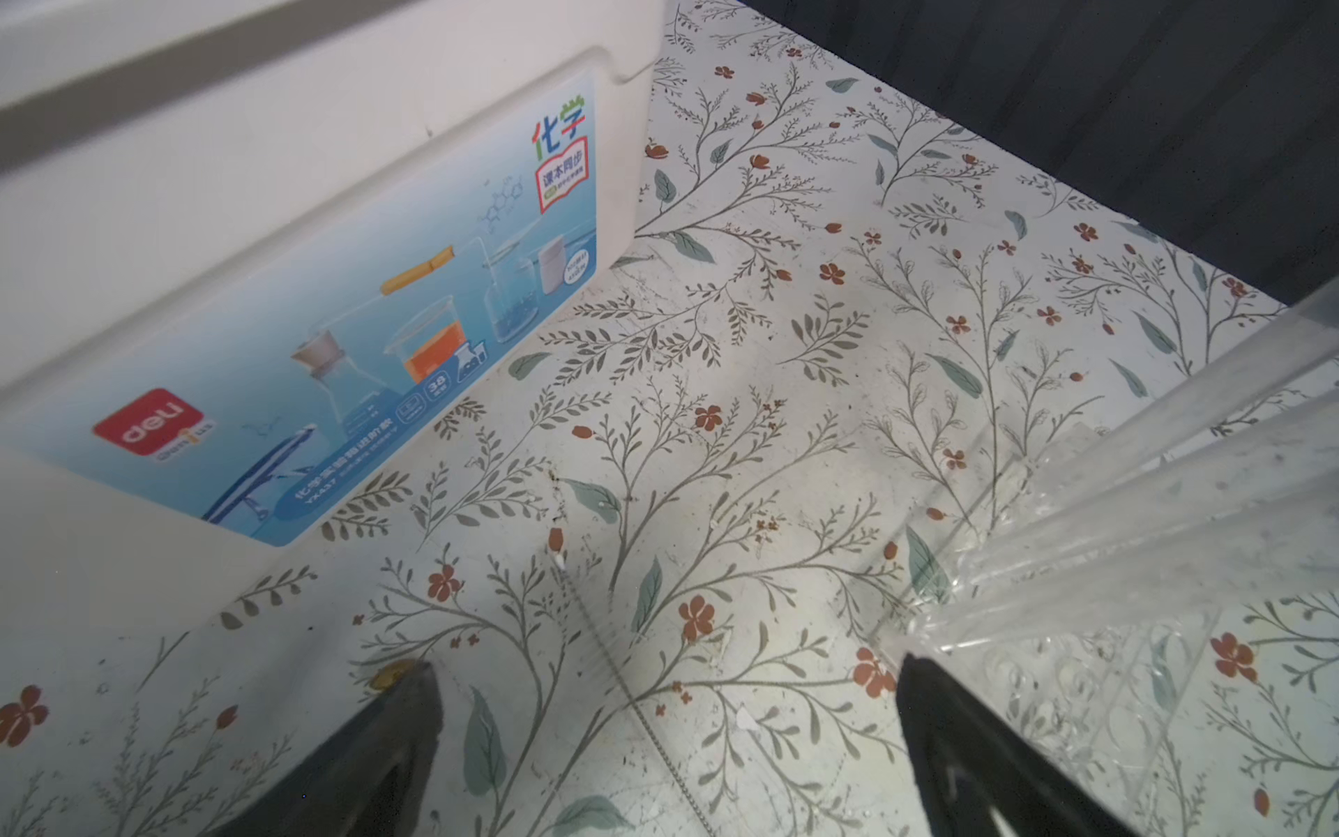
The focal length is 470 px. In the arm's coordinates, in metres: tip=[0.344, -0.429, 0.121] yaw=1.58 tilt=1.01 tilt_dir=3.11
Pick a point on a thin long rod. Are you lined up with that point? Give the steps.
Thin long rod: pixel (616, 666)
Spot straight below the gripper: (648, 706)
Offset right in the image: about -0.013 m
Offset up in the image: about 0.013 m
Image right, in the arm's axes = (cos(yaw), sin(yaw)) = (cos(1.58), sin(1.58)) = (-0.009, 1.000)
Image up, in the arm's axes = (-sin(yaw), cos(yaw)) = (-1.000, -0.009)
Move = offset right * image right + offset up * image up = -0.013 * (-0.009, 1.000) + 0.013 * (-1.000, -0.009) = (-0.013, -0.013) m
New position = tip + move = (0.344, -0.429) + (-0.013, -0.013) = (0.331, -0.442) m
Distance to move = sqrt((-0.013)^2 + (-0.013)^2) = 0.018 m
Lined up (within 0.02 m)? 0.018 < 0.02, so yes
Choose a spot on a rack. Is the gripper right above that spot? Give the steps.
Rack: pixel (1087, 673)
Spot straight below the gripper: (648, 706)
Offset right in the image: about 0.184 m
Offset up in the image: about 0.010 m
Image right, in the arm's axes = (cos(yaw), sin(yaw)) = (cos(1.58), sin(1.58)) = (-0.009, 1.000)
Image up, in the arm's axes = (-sin(yaw), cos(yaw)) = (-1.000, -0.009)
Move = offset right * image right + offset up * image up = 0.184 * (-0.009, 1.000) + 0.010 * (-1.000, -0.009) = (-0.012, 0.184) m
New position = tip + move = (0.344, -0.429) + (-0.012, 0.184) = (0.332, -0.245) m
Distance to move = sqrt((-0.012)^2 + 0.184^2) = 0.184 m
Lined up (within 0.02 m)? 0.184 >= 0.02, so no
